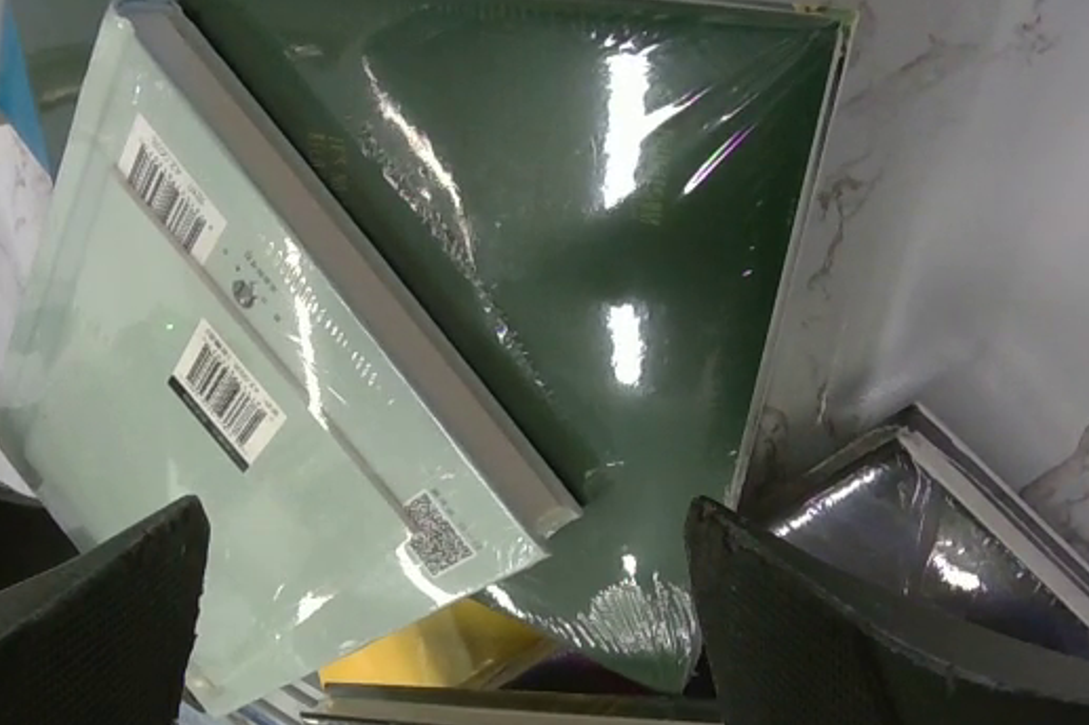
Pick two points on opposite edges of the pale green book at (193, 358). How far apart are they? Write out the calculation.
Physical span ≈ 14.7 cm
Edges: (56, 185), (405, 624)
Apparent span = √((405 − 56)² + (624 − 185)²) = 561 px
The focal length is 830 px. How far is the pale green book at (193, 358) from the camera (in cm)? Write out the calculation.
Depth = focal length × physical span / apparent span = 830 × 14.7 / 561 = 21.7 cm
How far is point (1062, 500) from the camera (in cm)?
16.3
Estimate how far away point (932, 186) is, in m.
0.154
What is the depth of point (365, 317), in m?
0.173
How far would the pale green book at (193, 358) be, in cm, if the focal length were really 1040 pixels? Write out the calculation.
Depth = focal length × physical span / apparent span = 1040 × 14.7 / 561 = 27.3 cm
